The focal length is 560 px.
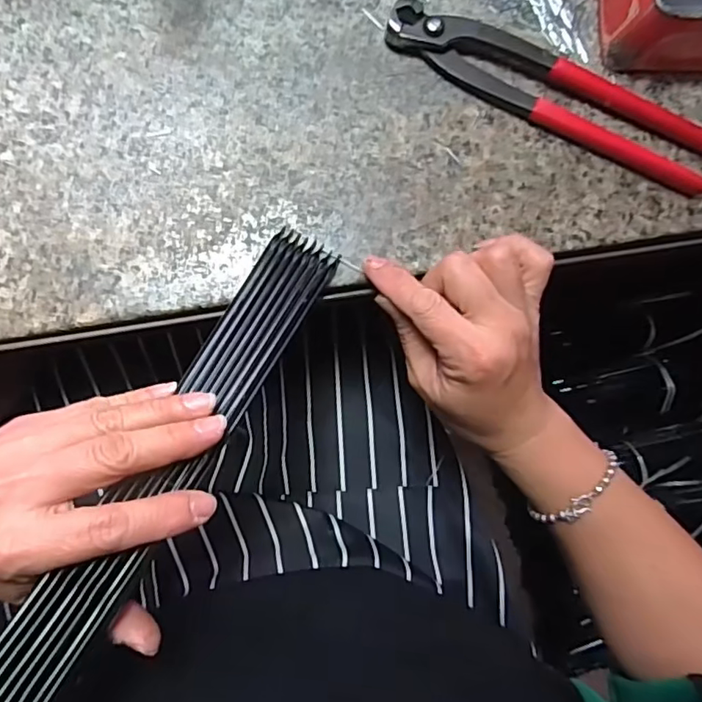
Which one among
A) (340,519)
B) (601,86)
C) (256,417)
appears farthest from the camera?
(256,417)

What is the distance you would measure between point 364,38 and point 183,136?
117mm

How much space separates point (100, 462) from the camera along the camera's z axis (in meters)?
0.215

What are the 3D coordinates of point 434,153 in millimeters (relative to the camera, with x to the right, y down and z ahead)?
(45, -111, 317)

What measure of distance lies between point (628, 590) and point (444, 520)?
146 millimetres

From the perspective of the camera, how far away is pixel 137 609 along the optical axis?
22.5cm

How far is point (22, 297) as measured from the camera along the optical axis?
0.283 meters

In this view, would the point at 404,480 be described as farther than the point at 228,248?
Yes

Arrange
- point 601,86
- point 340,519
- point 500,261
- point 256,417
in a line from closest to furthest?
point 500,261 → point 601,86 → point 340,519 → point 256,417

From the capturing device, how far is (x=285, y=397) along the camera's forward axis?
1.509 feet

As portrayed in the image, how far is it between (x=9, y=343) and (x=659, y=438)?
991 millimetres

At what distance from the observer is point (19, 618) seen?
0.197 meters

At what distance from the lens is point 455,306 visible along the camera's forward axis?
0.289 metres

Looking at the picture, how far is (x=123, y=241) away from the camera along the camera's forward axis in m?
0.292

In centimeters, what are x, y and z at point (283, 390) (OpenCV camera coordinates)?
(-5.9, 3.3, 46.2)

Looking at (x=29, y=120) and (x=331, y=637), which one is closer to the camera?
(x=29, y=120)

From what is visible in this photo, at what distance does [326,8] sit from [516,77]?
0.115 m

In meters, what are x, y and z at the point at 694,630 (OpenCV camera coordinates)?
(0.174, 0.144, 0.308)

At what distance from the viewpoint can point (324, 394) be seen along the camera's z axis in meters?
0.449

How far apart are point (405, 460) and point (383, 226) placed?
0.206 meters

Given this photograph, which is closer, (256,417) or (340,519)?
(340,519)

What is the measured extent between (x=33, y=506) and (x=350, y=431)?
0.267 meters

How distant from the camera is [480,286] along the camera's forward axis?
0.928 ft
